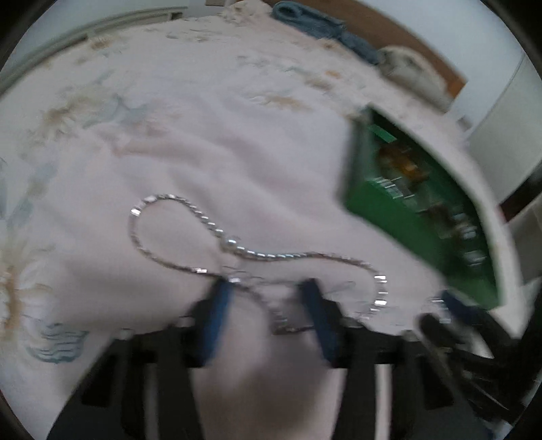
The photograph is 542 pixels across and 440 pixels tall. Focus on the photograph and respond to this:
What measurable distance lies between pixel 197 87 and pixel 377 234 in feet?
0.774

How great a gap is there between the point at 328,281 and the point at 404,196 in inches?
5.75

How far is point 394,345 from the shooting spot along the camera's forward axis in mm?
63

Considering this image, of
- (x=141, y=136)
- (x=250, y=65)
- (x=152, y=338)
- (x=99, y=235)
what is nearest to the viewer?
(x=152, y=338)

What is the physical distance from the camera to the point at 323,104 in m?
0.244

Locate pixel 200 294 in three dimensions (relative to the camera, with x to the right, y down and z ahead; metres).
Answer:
(-0.033, 0.032, 0.092)

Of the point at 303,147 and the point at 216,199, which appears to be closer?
the point at 216,199

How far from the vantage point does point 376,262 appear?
0.426 ft

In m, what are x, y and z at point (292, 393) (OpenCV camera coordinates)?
(0.012, 0.081, 0.078)

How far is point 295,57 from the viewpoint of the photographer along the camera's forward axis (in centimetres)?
40.6

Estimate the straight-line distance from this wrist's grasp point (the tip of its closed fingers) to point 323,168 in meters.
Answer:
0.101

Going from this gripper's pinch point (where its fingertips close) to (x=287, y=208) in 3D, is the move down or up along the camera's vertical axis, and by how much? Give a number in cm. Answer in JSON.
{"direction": "up", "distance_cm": 4.7}

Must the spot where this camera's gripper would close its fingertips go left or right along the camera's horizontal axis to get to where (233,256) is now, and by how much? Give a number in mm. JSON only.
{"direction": "left", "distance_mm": 18}

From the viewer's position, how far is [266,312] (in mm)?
96

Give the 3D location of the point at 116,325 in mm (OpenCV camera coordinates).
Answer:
(-73, 46, 71)

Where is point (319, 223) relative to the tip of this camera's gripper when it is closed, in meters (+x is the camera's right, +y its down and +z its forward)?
(0.033, -0.038, 0.002)

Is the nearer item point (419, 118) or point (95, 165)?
point (95, 165)

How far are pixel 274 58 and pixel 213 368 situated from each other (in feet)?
1.683

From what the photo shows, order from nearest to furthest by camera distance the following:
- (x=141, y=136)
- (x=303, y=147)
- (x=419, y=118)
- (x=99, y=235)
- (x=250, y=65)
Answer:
(x=99, y=235) < (x=141, y=136) < (x=303, y=147) < (x=250, y=65) < (x=419, y=118)

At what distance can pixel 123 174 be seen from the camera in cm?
11.1

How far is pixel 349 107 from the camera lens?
0.274 meters

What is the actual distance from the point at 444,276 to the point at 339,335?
0.542 ft

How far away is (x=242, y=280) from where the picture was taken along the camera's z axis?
0.101 m

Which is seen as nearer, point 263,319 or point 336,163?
point 263,319

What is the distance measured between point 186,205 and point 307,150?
0.112 m

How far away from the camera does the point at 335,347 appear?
64mm

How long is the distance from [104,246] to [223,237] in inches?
2.73
